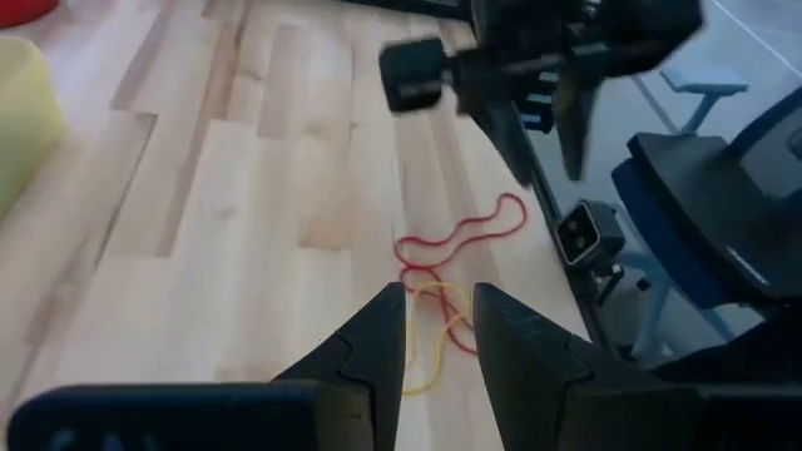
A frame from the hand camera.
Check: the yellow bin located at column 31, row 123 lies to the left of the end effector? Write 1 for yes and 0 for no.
1
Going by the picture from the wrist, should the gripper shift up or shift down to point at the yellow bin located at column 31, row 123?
up
